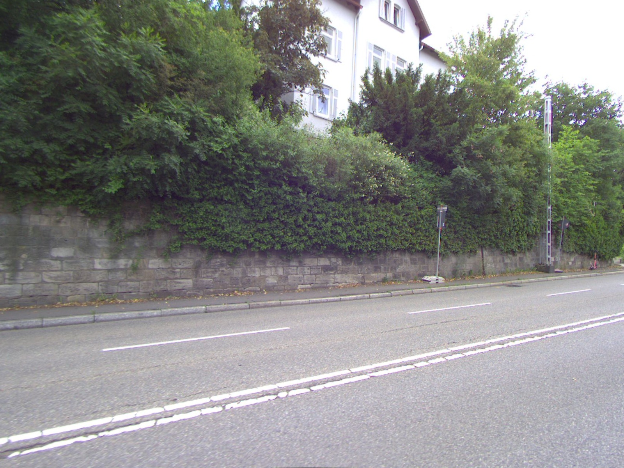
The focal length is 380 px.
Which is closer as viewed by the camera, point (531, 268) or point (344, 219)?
point (344, 219)

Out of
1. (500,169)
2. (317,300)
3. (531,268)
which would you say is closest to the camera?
(317,300)

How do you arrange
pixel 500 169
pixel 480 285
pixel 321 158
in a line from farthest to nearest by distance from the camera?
pixel 500 169, pixel 480 285, pixel 321 158

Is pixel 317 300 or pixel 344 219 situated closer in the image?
pixel 317 300

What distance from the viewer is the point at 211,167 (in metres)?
10.7

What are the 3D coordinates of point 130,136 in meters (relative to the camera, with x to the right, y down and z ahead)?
(-4.31, -2.22, 9.12)

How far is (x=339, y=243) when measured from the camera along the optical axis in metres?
12.8

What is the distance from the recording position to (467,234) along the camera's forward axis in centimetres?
1723

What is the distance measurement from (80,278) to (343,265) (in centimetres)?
788

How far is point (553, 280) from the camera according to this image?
16.1 m

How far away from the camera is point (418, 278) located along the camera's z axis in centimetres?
1523

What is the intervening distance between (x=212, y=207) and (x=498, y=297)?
8423 mm

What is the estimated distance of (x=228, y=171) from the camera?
10.8 meters

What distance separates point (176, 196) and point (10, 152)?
3.79 m

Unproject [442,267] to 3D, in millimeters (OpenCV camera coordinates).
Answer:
(5548, 1365, 16392)

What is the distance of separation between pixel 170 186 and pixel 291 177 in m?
3.61

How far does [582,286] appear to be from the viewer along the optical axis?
1343 centimetres

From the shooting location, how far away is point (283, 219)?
1189 cm

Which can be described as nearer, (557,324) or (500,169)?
(557,324)

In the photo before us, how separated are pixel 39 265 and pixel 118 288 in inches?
68.8

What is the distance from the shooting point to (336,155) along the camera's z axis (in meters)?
12.3

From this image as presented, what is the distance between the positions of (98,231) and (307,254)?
609 centimetres

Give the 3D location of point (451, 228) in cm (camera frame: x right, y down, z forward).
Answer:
(606, -23, 1671)
